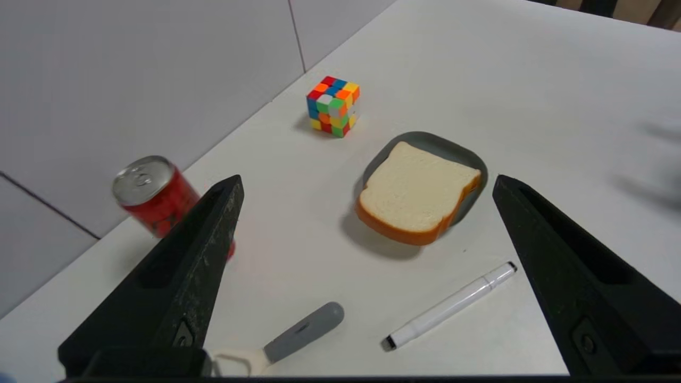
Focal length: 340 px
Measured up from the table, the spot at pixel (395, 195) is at 4.6 centimetres.
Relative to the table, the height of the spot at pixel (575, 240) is 26.9 centimetres.
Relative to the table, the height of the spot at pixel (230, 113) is 3.3 centimetres.
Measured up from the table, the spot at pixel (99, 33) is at 20.4 centimetres.
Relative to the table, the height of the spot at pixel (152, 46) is 16.8 centimetres.
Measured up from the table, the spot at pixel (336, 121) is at 3.3 centimetres.
